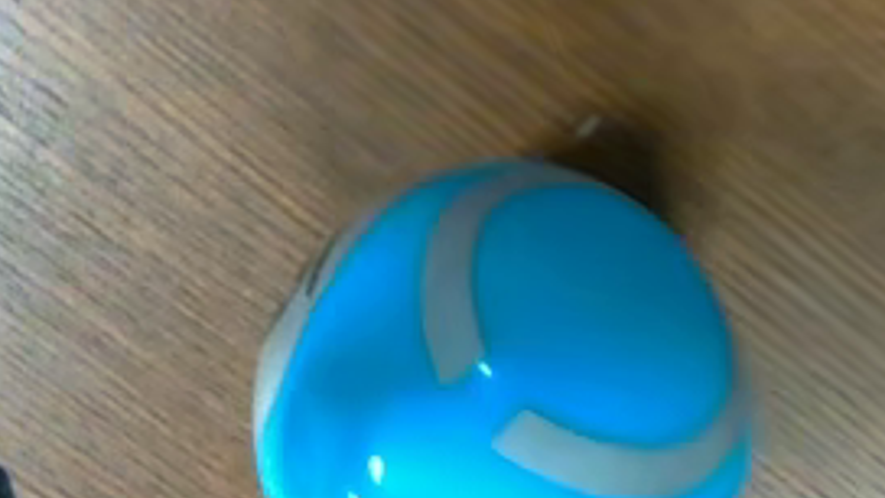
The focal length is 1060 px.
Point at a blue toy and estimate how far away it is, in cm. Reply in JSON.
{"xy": [502, 457], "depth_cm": 10.3}
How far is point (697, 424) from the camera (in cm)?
11.0
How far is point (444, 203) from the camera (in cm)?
11.8
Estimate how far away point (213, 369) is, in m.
0.169
